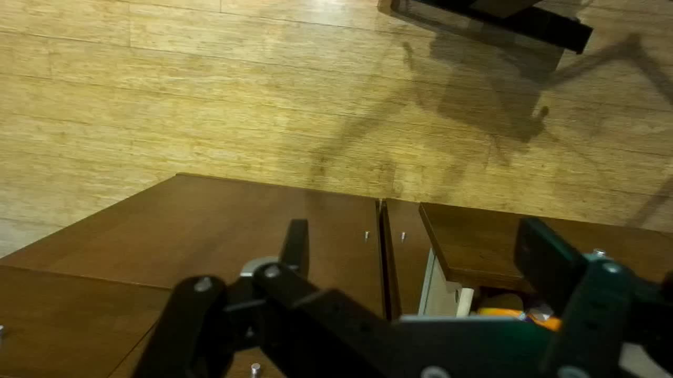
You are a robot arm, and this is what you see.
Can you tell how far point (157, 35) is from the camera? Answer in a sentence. Point (157, 35) sits about 127 cm away.
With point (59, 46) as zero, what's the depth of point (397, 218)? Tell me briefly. Roughly -17 cm.
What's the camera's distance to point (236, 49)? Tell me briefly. Estimated at 126 cm.
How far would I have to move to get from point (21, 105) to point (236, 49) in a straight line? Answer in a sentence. I get 82 cm.
